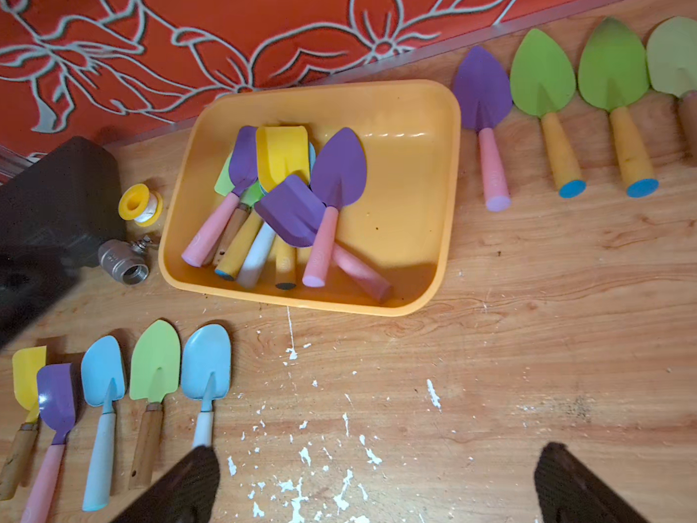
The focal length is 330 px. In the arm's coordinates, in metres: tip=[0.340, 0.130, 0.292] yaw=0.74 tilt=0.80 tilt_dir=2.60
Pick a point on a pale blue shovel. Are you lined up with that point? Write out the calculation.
Pale blue shovel: pixel (207, 351)
Going straight down, the gripper lands at: (453, 404)
Gap right in the image ≈ -0.307 m
Gap up in the image ≈ 0.053 m
Image right, in the arm's axes = (cos(yaw), sin(yaw)) = (cos(0.74), sin(0.74)) = (0.738, 0.674)
Image up, in the arm's axes = (-sin(yaw), cos(yaw)) = (-0.674, 0.738)
Move = gap right × image right + gap up × image up = -0.307 × (0.738, 0.674) + 0.053 × (-0.674, 0.738) = (-0.262, -0.168) m
Goal = tip + move = (0.340, 0.130) + (-0.262, -0.168) = (0.078, -0.038) m
Distance to move = √((-0.262)² + (-0.168)²) = 0.311 m
Lined up (within 0.02 m)? 0.311 ≥ 0.02, so no
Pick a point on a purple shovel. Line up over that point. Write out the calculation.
Purple shovel: pixel (482, 83)
Going straight down, the gripper lands at: (453, 404)
Gap right in the image ≈ 0.056 m
Gap up in the image ≈ 0.361 m
Image right, in the arm's axes = (cos(yaw), sin(yaw)) = (cos(0.74), sin(0.74)) = (0.738, 0.674)
Image up, in the arm's axes = (-sin(yaw), cos(yaw)) = (-0.674, 0.738)
Move = gap right × image right + gap up × image up = 0.056 × (0.738, 0.674) + 0.361 × (-0.674, 0.738) = (-0.202, 0.304) m
Goal = tip + move = (0.340, 0.130) + (-0.202, 0.304) = (0.138, 0.434) m
Distance to move = √((-0.202)² + 0.304²) = 0.365 m
Already lined up (within 0.02 m)? 0.365 ≥ 0.02, so no
